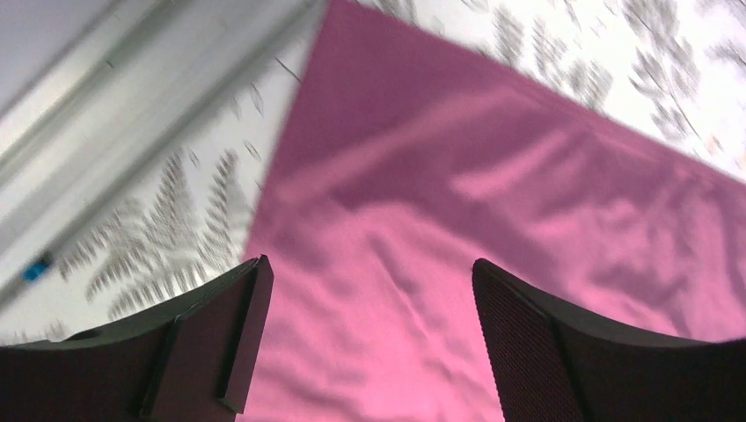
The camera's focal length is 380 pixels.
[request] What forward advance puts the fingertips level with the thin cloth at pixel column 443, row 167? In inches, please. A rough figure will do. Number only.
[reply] 2
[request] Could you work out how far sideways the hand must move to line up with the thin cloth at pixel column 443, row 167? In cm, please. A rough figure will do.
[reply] right 3
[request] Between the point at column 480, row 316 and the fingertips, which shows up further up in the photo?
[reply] the fingertips
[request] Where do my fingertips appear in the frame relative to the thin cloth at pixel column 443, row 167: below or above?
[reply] below
